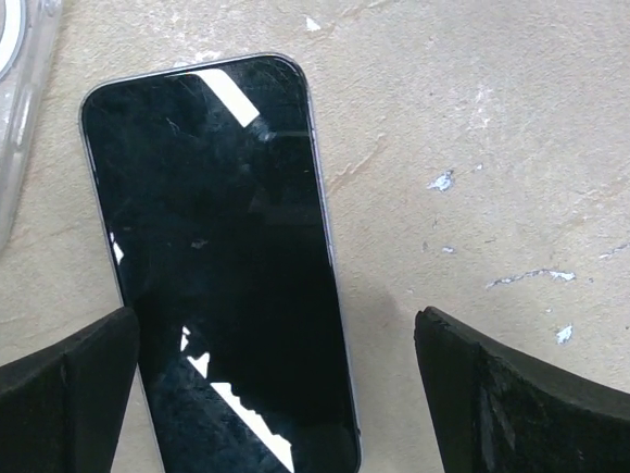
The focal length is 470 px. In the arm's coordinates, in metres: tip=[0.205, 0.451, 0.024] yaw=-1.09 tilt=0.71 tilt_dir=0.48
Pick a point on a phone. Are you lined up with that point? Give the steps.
Phone: pixel (197, 133)
Where the gripper would land if lowered vertically: (276, 312)
Offset right in the image ≈ -0.023 m
Offset up in the image ≈ 0.057 m
Image right, in the arm's axes = (cos(yaw), sin(yaw)) = (cos(-1.09), sin(-1.09)) = (0.462, -0.887)
Image up, in the arm's axes = (-sin(yaw), cos(yaw)) = (0.887, 0.462)
Move = offset right · image right + offset up · image up = -0.023 · (0.462, -0.887) + 0.057 · (0.887, 0.462) = (0.040, 0.047) m
Goal = tip + move = (0.205, 0.451) + (0.040, 0.047) = (0.245, 0.498) m
Length of the move = √(0.040² + 0.047²) = 0.062 m
Lined up (within 0.02 m)? 0.062 ≥ 0.02, so no
